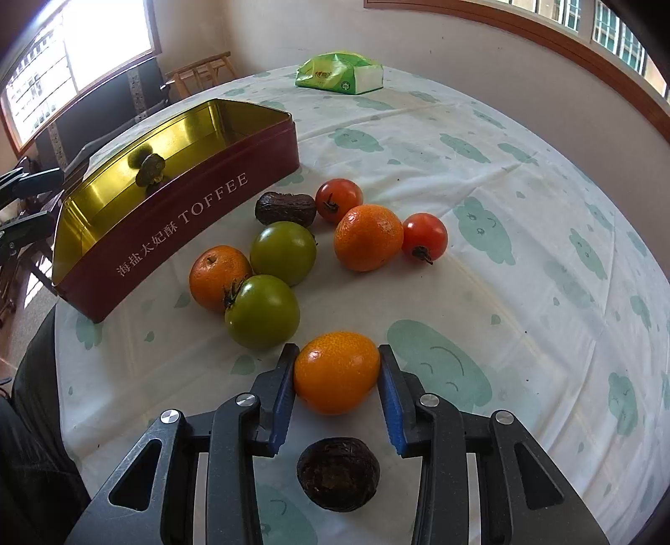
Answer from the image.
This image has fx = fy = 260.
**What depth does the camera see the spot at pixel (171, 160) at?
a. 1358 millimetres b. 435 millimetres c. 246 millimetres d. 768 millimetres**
c

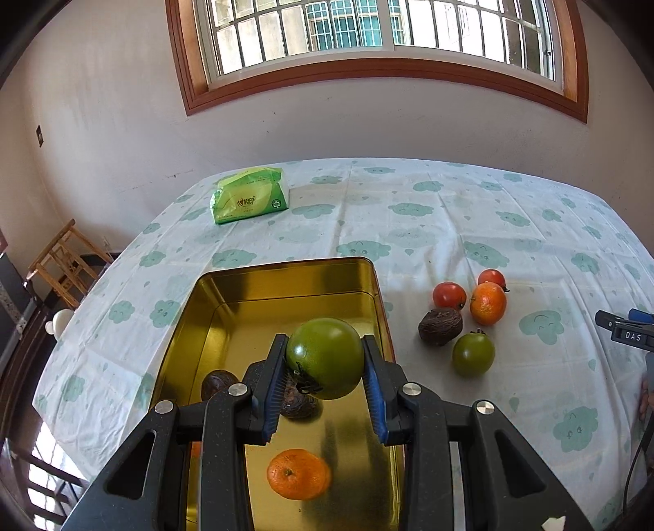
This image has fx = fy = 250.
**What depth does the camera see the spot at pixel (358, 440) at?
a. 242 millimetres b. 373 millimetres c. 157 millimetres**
c

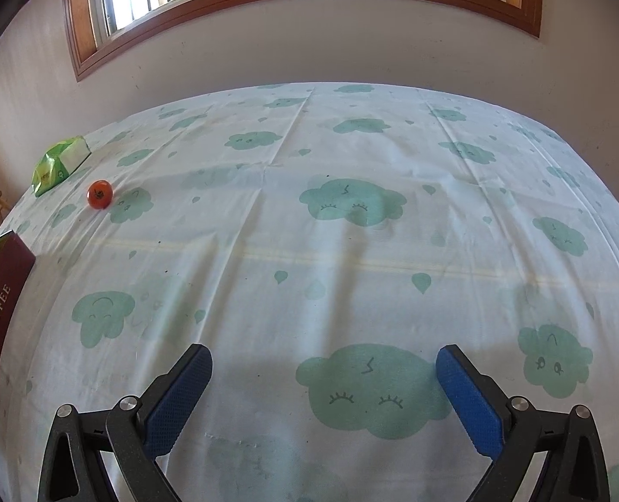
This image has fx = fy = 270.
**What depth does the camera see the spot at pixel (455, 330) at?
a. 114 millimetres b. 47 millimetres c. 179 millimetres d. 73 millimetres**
a

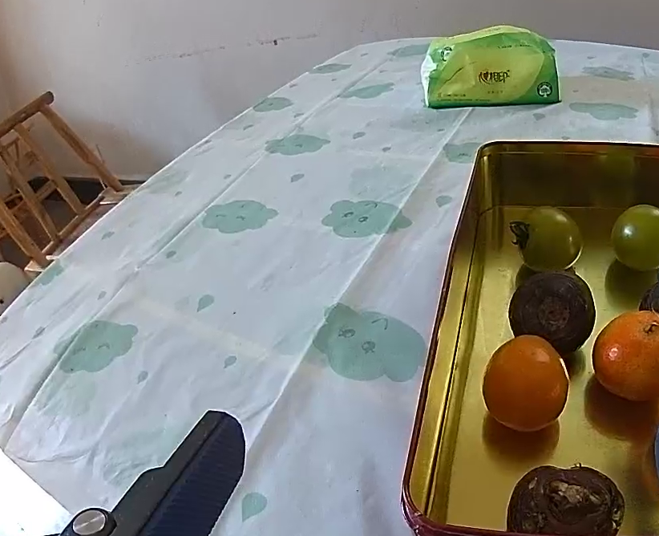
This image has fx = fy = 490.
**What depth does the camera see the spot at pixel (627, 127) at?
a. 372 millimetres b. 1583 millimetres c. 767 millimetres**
a

